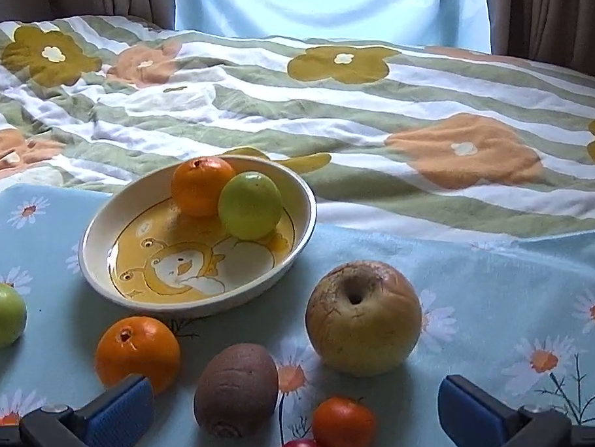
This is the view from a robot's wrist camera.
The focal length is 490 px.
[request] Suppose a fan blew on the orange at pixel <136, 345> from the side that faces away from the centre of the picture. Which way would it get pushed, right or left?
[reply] Right
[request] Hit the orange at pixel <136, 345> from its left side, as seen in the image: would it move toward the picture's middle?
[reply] Yes
